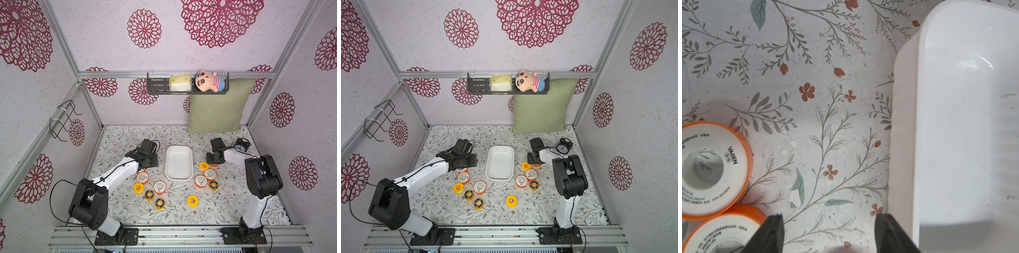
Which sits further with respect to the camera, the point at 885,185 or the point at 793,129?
the point at 885,185

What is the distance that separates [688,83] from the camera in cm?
17.1

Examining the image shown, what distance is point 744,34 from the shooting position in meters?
0.183

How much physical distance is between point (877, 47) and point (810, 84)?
8.4cm

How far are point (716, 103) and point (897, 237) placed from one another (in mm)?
181

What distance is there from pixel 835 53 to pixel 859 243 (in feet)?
0.597

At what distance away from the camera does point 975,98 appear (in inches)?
9.66

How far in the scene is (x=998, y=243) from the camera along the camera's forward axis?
0.242 meters

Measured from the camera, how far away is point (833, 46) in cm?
20.8

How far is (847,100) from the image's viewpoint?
212 mm

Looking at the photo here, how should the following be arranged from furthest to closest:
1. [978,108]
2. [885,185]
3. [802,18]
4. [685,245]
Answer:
[978,108]
[885,185]
[802,18]
[685,245]

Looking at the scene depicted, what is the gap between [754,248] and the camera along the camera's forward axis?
72 millimetres

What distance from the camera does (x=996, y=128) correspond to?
0.821 feet

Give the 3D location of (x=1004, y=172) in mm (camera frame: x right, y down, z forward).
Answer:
(171, 47, 246)

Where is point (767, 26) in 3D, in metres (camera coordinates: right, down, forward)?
(-0.082, -0.093, 0.189)

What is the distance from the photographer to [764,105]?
190 mm

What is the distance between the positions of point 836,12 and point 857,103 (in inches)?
3.71

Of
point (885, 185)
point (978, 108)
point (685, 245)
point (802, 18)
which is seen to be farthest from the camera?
point (978, 108)

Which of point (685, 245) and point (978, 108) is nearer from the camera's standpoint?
point (685, 245)

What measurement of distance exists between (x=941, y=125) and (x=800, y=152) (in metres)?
0.155

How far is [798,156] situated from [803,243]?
76 mm

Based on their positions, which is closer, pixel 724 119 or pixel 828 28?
pixel 724 119

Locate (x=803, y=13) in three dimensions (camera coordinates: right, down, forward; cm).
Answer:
(-5.0, -10.9, 19.9)
